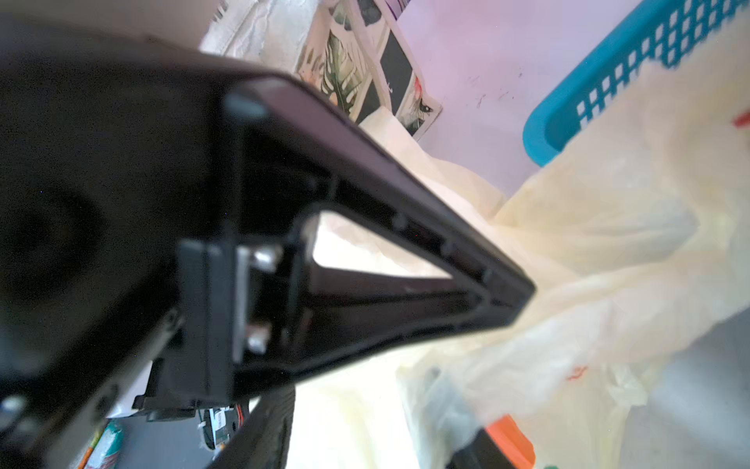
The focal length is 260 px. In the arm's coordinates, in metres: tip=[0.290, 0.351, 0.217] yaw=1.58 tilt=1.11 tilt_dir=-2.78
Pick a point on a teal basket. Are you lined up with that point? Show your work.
Teal basket: pixel (665, 26)
Going straight down, the gripper lands at: (357, 383)
Gap right in the picture ≈ 0.187 m
Gap up in the picture ≈ 0.202 m
Picture right, in the arm's axes = (cos(yaw), sin(yaw)) = (cos(1.58), sin(1.58)) = (-0.009, 1.000)
Picture up, in the arm's axes = (-sin(yaw), cos(yaw)) = (-1.000, -0.009)
Move = gap right · picture right + gap up · picture up = 0.187 · (-0.009, 1.000) + 0.202 · (-1.000, -0.009) = (-0.204, 0.185) m
New position = tip + move = (0.290, 0.351) + (-0.204, 0.185) = (0.086, 0.536) m
Distance to move = √((-0.204)² + 0.185²) = 0.275 m
Lined up (within 0.02 m)? 0.275 ≥ 0.02, so no
